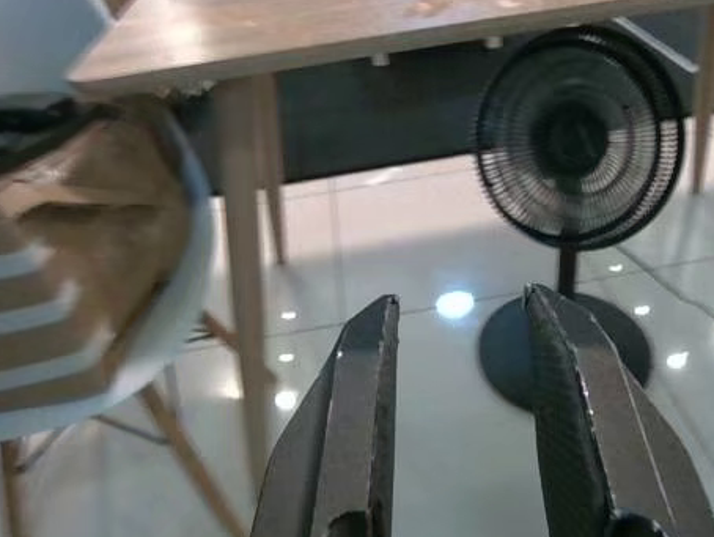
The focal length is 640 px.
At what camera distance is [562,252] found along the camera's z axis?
3.429 feet

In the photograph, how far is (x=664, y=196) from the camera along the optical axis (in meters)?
0.889

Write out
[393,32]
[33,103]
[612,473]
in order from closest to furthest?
[612,473], [393,32], [33,103]

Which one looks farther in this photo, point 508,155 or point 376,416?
point 508,155

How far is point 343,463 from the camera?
7.3cm

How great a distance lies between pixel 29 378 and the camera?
2.317ft

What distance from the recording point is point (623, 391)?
0.261 ft

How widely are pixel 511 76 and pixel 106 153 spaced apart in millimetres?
532

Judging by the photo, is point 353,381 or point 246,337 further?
point 246,337

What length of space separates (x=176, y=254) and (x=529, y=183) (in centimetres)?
50.0

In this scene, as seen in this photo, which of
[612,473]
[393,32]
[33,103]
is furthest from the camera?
[33,103]

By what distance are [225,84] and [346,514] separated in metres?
0.739

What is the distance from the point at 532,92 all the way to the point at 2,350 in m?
0.713

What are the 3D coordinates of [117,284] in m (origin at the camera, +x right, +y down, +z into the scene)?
(-0.266, 0.016, 0.752)

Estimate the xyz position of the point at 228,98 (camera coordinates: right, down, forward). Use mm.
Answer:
(-149, -199, 763)

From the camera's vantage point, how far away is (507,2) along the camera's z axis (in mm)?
671

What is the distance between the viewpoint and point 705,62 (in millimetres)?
1272

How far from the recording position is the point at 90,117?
82.5 centimetres

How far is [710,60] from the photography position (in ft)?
4.137

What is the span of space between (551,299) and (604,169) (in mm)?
903

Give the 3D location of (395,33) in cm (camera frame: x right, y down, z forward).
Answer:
(3.9, -23.9, 64.9)

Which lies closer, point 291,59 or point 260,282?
point 291,59

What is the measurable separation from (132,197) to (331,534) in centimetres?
78.0
